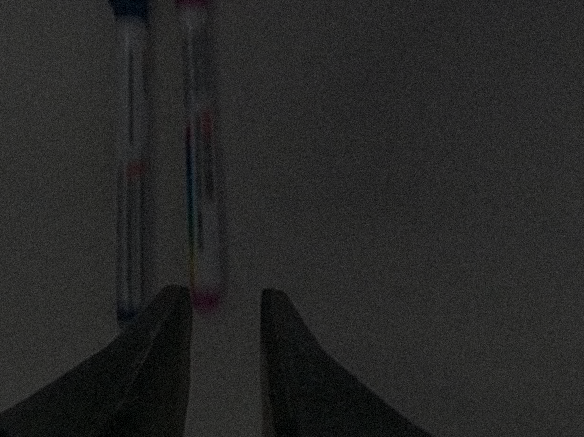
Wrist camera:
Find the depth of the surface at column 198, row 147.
250 millimeters.
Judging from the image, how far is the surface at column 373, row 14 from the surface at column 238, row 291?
107 millimeters.
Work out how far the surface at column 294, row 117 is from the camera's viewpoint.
255 millimeters.
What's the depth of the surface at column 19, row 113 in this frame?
246 millimeters.
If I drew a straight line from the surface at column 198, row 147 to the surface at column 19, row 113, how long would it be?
62 millimeters.
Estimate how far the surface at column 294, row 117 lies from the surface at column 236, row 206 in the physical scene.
37 millimeters.
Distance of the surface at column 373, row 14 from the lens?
258 millimeters.
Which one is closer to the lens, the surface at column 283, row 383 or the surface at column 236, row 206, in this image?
The surface at column 283, row 383.
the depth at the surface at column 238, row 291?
254 millimeters.
